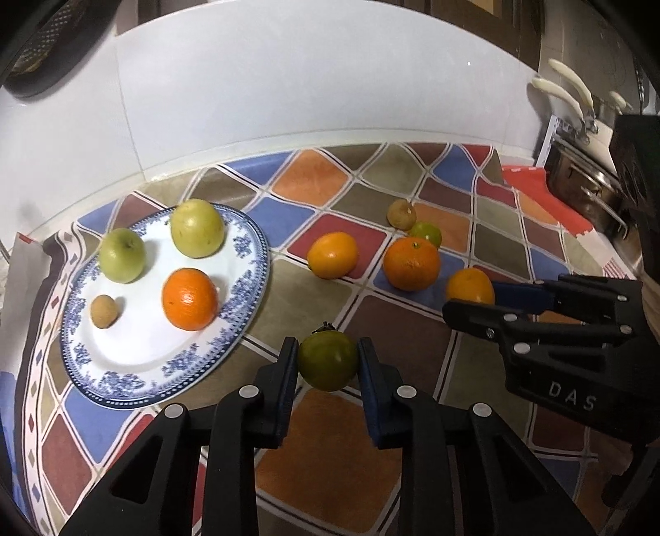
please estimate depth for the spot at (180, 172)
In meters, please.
0.238 m
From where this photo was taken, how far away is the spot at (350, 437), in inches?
4.5 in
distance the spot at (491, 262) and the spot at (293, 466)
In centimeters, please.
23.1 cm
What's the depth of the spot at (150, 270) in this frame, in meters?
0.192 m
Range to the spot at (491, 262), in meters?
0.205 m
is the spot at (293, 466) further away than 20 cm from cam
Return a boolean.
False
